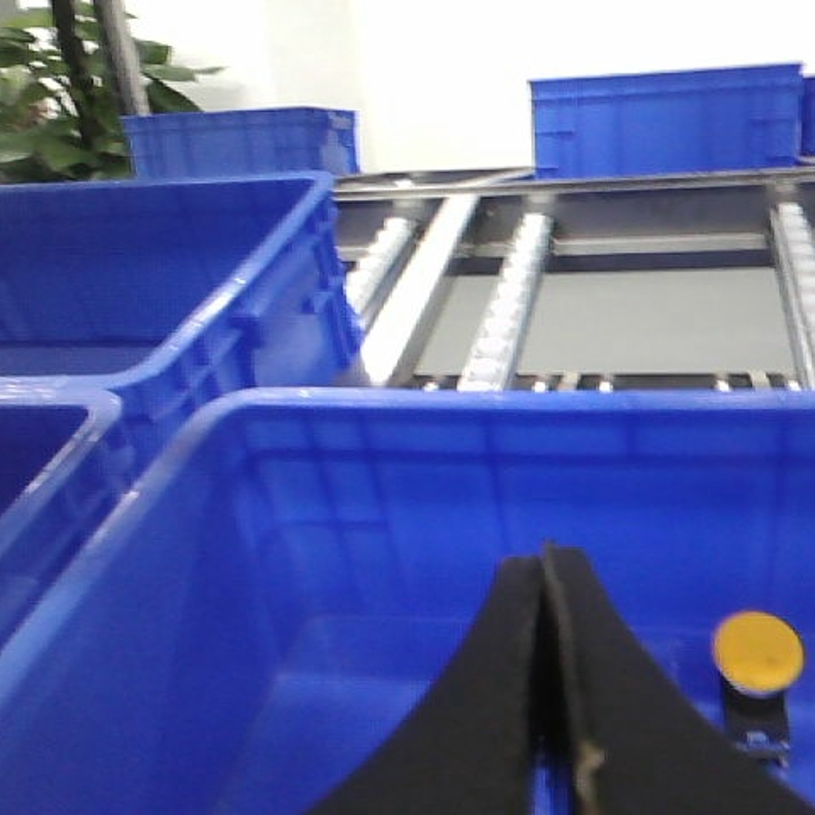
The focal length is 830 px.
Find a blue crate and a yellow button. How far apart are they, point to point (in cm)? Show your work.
Blue crate: pixel (732, 118), depth ≈ 136.6 cm
Yellow button: pixel (756, 646), depth ≈ 37.2 cm
Gap in the image plane ≈ 60.1 cm
Depth gap = 136.6 − 37.2 = 99.4 cm
Distance = √(gap in the image plane² + depth gap²) = √(60.1² + 99.4²) = 116.2 cm
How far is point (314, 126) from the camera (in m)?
1.779
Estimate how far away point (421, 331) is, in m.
0.818
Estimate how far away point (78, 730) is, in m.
0.318
